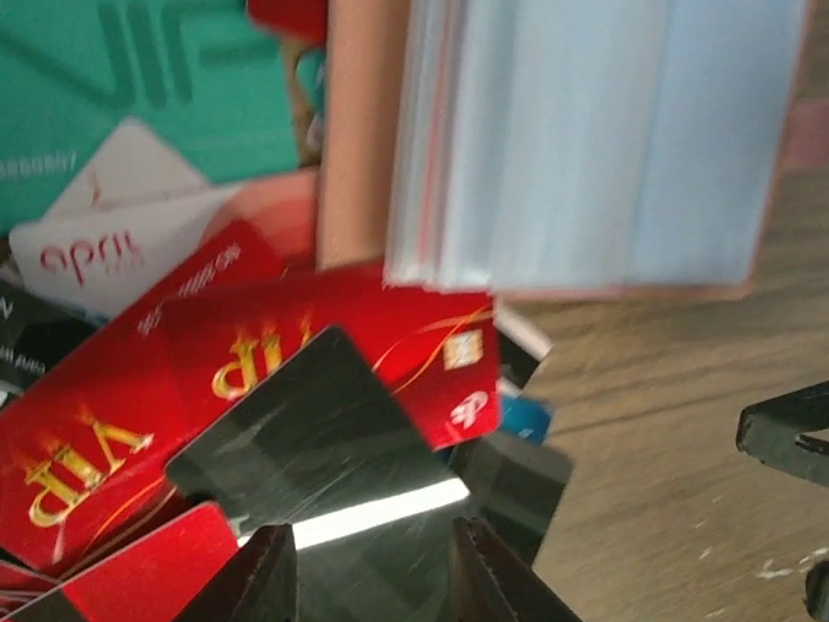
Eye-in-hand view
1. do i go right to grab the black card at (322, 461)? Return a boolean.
False
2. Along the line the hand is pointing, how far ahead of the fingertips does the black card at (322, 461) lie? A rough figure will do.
Roughly 2 inches.
